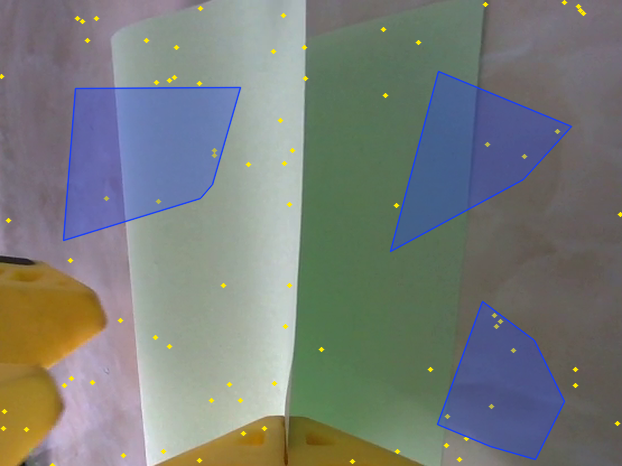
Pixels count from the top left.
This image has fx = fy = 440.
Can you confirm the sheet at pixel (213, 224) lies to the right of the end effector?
No.
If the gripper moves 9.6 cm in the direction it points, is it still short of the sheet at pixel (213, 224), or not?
No.
